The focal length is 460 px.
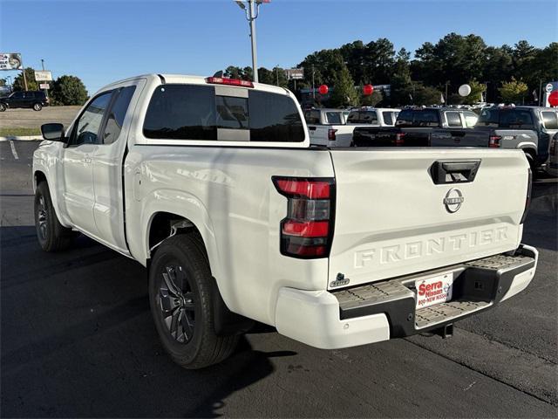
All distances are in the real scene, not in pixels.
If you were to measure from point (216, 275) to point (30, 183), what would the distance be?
11760mm

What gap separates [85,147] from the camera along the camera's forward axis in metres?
4.36

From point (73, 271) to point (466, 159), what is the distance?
4309mm

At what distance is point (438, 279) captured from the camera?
2.73 metres

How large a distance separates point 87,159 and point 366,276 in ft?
9.89

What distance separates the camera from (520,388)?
9.46 ft

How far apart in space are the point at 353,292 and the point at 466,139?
31.8ft

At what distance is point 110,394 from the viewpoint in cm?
283

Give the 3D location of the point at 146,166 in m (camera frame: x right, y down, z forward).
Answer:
(-0.96, -0.31, 3.30)

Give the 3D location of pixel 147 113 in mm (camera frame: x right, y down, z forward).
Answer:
(-1053, -773, 3686)

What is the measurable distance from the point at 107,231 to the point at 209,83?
5.19 ft

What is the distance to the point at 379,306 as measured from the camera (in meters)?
2.29

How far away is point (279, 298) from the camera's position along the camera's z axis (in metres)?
2.31

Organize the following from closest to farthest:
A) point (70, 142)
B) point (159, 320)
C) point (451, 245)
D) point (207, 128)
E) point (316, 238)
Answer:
point (316, 238)
point (451, 245)
point (159, 320)
point (207, 128)
point (70, 142)

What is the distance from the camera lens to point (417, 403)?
8.94 ft

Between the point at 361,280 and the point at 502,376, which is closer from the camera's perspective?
the point at 361,280

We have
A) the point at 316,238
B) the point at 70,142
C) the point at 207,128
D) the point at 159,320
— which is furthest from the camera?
the point at 70,142

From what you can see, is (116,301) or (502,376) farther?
(116,301)

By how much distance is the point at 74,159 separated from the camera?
182 inches

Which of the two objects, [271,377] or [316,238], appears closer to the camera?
[316,238]

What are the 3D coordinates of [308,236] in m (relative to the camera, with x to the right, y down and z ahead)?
(0.14, 0.13, 2.21)

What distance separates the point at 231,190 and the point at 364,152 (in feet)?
2.43

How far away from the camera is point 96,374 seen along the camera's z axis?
306 cm
